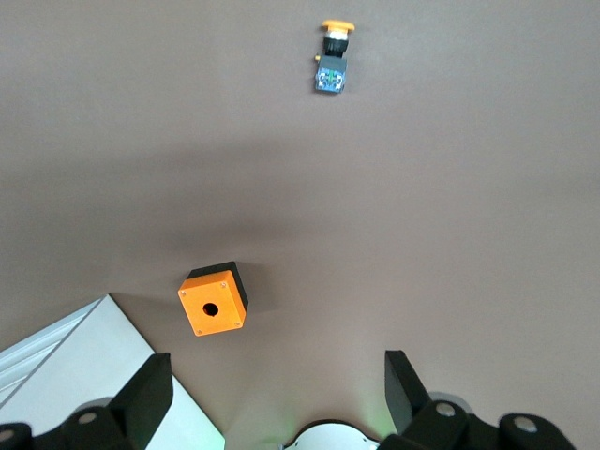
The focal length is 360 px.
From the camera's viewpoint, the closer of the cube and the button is the button.
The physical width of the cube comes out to 0.09 m.
